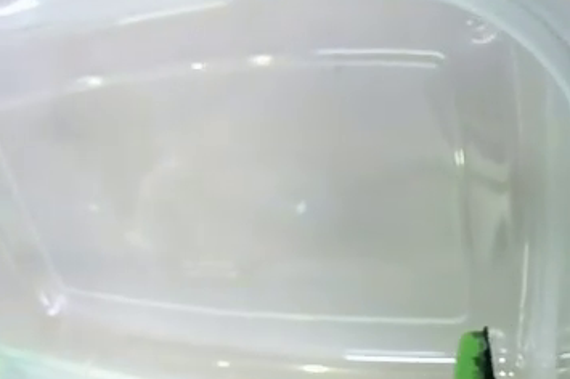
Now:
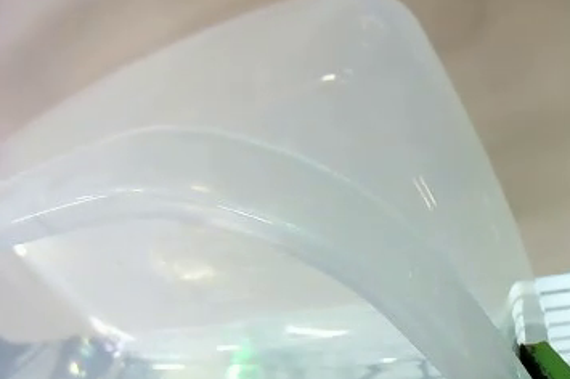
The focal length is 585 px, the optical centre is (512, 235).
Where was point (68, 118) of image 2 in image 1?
out of view
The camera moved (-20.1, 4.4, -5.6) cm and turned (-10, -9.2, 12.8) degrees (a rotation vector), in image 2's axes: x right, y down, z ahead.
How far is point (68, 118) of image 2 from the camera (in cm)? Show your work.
Match in image 1: out of view, so can't triangulate
Depth ~ 29.3 cm
